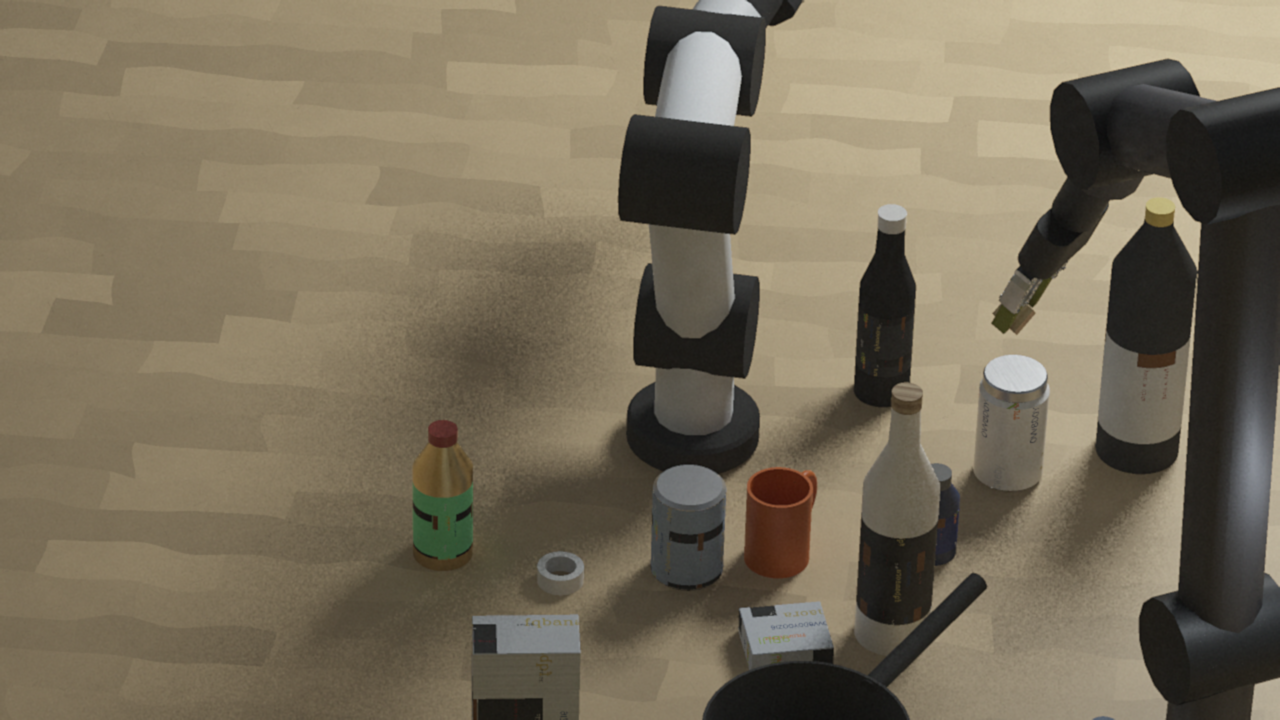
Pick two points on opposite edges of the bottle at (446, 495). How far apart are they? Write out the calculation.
Physical size ≈ 5.9 cm
Opposite edges: (413, 495), (472, 495)
Apparent size = 472 − 413 = 59 px
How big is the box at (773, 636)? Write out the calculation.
Physical size ≈ 8.8 cm
Opposite edges: (741, 639), (828, 632)
Apparent size = √((828 − 741)² + (639 − 632)²) = 87 px
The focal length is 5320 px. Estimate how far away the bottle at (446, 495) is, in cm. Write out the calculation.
Distance from the camera = focal length × physical size / apparent size = 5320 × 5.9 / 59 = 532.0 cm
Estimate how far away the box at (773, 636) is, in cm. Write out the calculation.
Distance from the camera = focal length × physical size / apparent size = 5320 × 8.8 / 87 = 538.1 cm
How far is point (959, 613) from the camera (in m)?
5.16
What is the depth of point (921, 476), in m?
5.20
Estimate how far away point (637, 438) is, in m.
5.54
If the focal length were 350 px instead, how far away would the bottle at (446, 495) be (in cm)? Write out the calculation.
Distance from the camera = focal length × physical size / apparent size = 350 × 5.9 / 59 = 35.0 cm
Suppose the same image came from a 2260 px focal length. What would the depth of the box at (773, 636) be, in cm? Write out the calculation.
Distance from the camera = focal length × physical size / apparent size = 2260 × 8.8 / 87 = 228.6 cm
